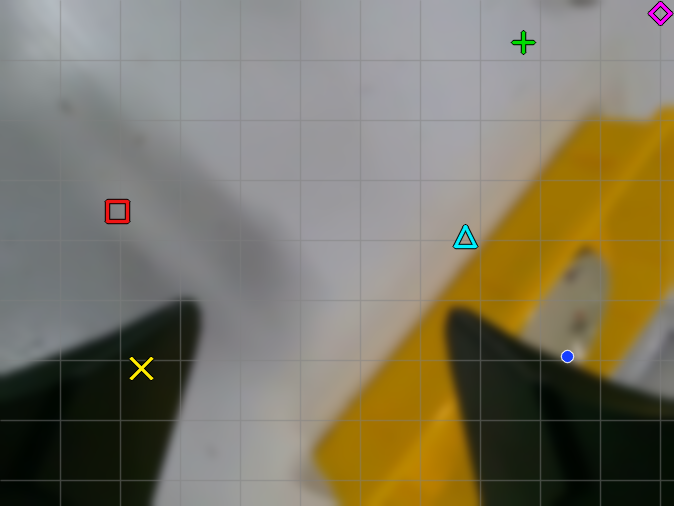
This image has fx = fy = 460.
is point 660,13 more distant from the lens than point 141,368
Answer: yes
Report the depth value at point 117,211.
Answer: ~7.0 inches
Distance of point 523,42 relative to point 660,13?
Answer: ~7.4 inches
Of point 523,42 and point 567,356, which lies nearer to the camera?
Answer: point 523,42
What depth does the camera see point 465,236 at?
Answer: ~12.7 inches
